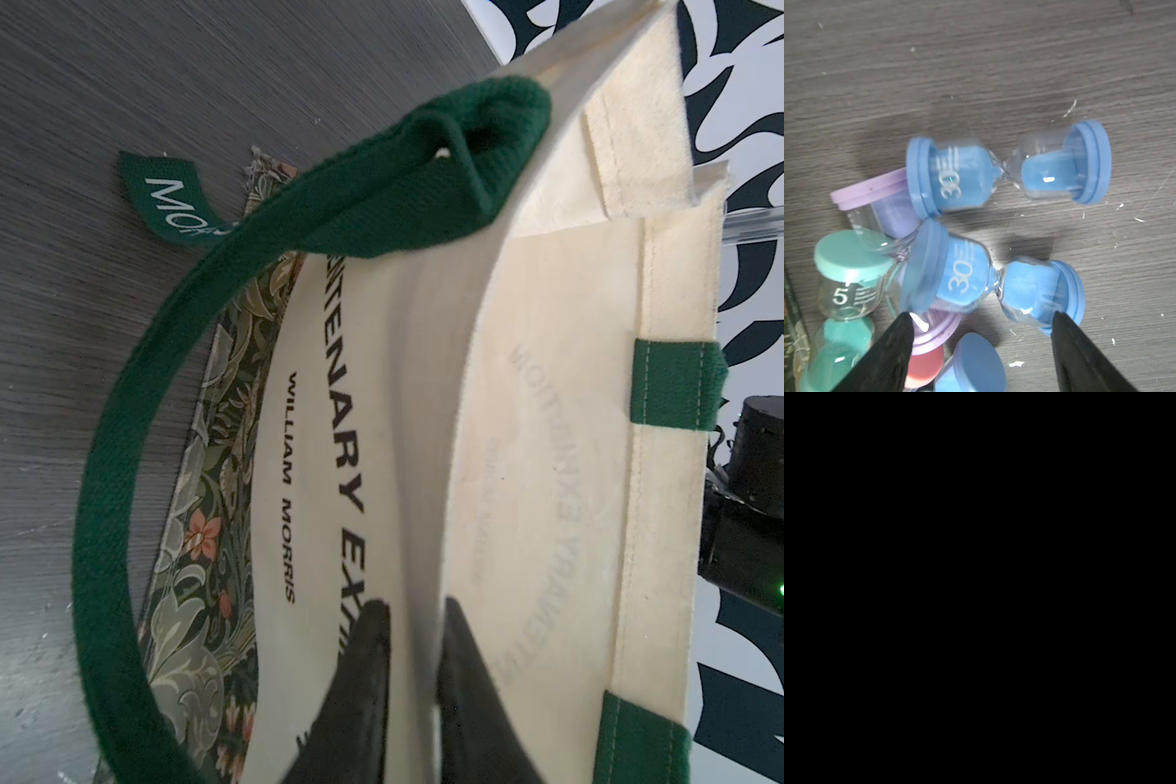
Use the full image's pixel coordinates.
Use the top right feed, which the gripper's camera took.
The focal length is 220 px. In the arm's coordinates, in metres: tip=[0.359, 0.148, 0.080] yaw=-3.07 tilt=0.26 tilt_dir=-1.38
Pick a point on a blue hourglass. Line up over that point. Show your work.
Blue hourglass: at (966, 274)
Where the gripper would land: (993, 279)
Offset right in the picture ≈ -0.015 m
Offset up in the picture ≈ 0.007 m
Picture right, in the arm's axes = (cos(yaw), sin(yaw)) = (cos(-3.07), sin(-3.07)) = (-0.997, -0.072)
Picture up, in the arm's axes = (-sin(yaw), cos(yaw)) = (0.072, -0.997)
Move = offset right · picture right + offset up · picture up = -0.015 · (-0.997, -0.072) + 0.007 · (0.072, -0.997) = (0.015, -0.006) m
Target = tip + move = (0.359, 0.148) + (0.015, -0.006) = (0.374, 0.142) m
Distance to move = √(0.015² + (-0.006)²) = 0.016 m
Lined up already (within 0.02 m)? 0.016 < 0.02, so yes
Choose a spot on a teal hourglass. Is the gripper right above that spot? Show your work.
Teal hourglass: at (847, 292)
Where the gripper would land: (993, 279)
Offset right in the picture ≈ -0.089 m
Offset up in the picture ≈ -0.012 m
Picture right, in the arm's axes = (cos(yaw), sin(yaw)) = (cos(-3.07), sin(-3.07)) = (-0.997, -0.072)
Picture up, in the arm's axes = (-sin(yaw), cos(yaw)) = (0.072, -0.997)
Move = offset right · picture right + offset up · picture up = -0.089 · (-0.997, -0.072) + (-0.012) · (0.072, -0.997) = (0.088, 0.018) m
Target = tip + move = (0.359, 0.148) + (0.088, 0.018) = (0.447, 0.166) m
Distance to move = √(0.088² + 0.018²) = 0.090 m
Lined up (within 0.02 m)? 0.090 ≥ 0.02, so no
